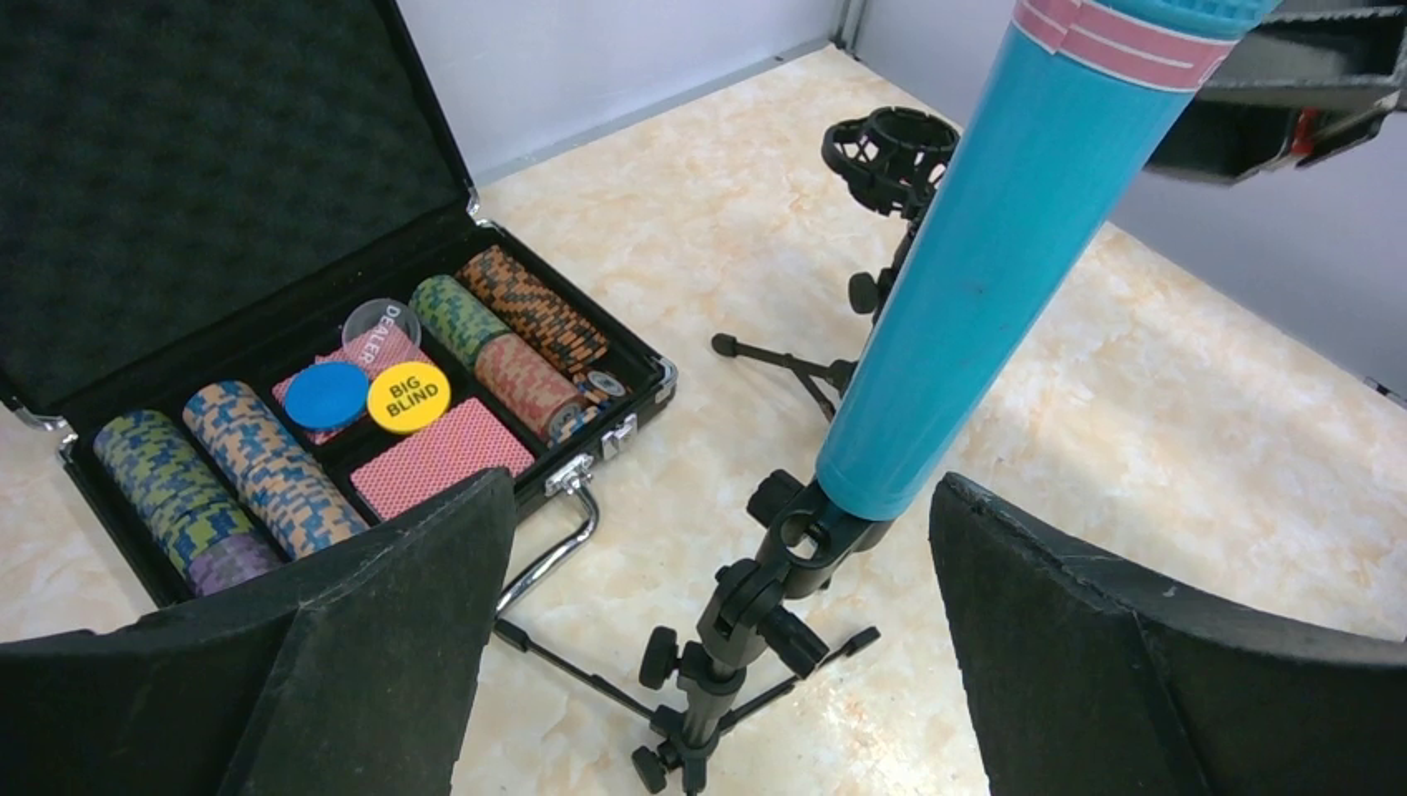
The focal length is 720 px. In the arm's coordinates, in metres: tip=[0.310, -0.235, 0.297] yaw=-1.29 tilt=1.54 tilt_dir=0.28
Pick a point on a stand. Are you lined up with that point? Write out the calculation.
Stand: at (886, 150)
Where the gripper would land if it went straight down: (685, 678)
Gap right in the picture ≈ 0.099 m
Gap up in the picture ≈ 0.269 m
Picture right, in the arm's axes = (cos(yaw), sin(yaw)) = (cos(-1.29), sin(-1.29)) = (0.277, -0.961)
Picture up, in the arm's axes = (-sin(yaw), cos(yaw)) = (0.961, 0.277)
Move = gap right × picture right + gap up × picture up = 0.099 × (0.277, -0.961) + 0.269 × (0.961, 0.277) = (0.286, -0.021) m
Goal = tip + move = (0.310, -0.235) + (0.286, -0.021) = (0.596, -0.256) m
Length of the move = √(0.286² + (-0.021)²) = 0.287 m
Lined up (within 0.02 m)? 0.287 ≥ 0.02, so no
